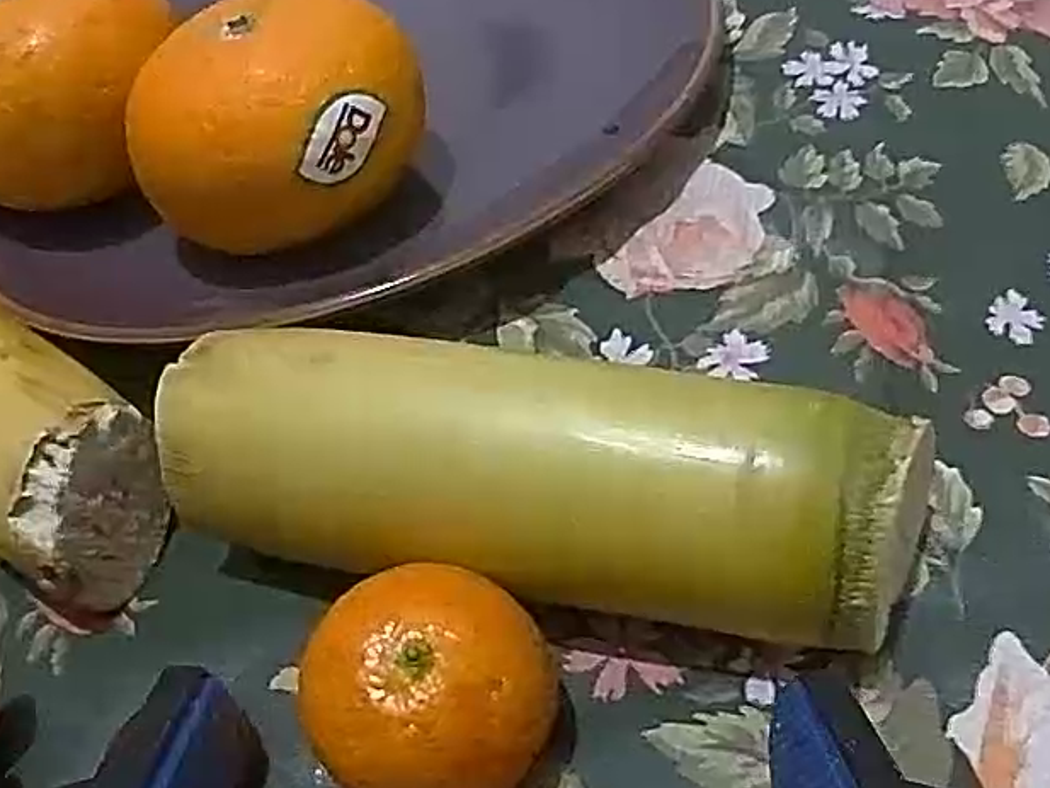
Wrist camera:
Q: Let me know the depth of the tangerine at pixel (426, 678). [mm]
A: 125 millimetres
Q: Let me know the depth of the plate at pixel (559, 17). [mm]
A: 254 millimetres
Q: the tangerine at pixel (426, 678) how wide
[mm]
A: 33 millimetres
